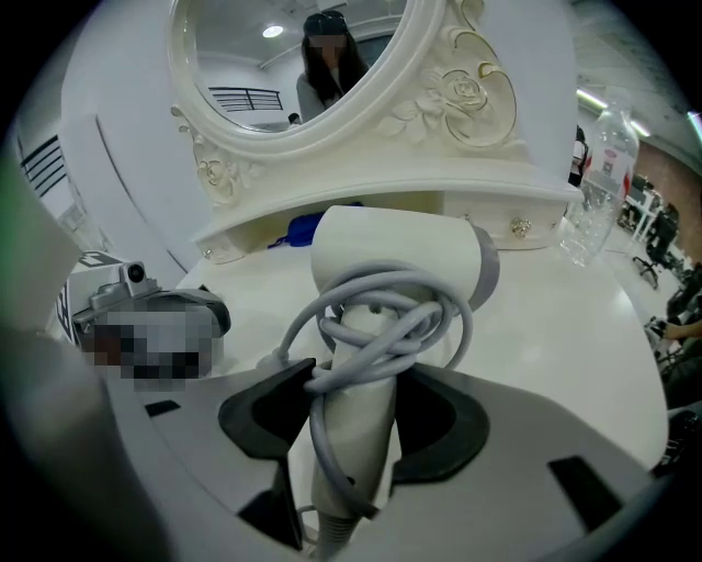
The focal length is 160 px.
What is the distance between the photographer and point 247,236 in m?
0.32

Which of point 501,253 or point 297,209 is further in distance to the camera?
point 297,209

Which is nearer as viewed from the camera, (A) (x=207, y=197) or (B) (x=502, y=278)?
(B) (x=502, y=278)

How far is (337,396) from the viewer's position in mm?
72

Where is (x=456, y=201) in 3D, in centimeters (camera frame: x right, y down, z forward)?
(11.2, -8.4, 15.2)

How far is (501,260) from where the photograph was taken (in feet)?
0.51

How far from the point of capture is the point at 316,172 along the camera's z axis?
26.7cm

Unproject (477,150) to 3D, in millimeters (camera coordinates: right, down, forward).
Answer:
(185, -192, 174)

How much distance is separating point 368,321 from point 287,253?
25.9 centimetres

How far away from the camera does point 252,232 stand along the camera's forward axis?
0.33 meters

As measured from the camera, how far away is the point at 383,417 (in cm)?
6.9

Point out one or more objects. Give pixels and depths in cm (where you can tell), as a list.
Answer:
- handle (357, 423): 6.7 cm
- barrel (400, 258)

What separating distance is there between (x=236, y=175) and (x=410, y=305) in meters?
0.44

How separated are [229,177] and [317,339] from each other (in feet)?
1.34

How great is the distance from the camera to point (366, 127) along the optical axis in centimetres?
19.8

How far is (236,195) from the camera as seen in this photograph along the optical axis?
0.33m

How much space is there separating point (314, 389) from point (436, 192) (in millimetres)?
210
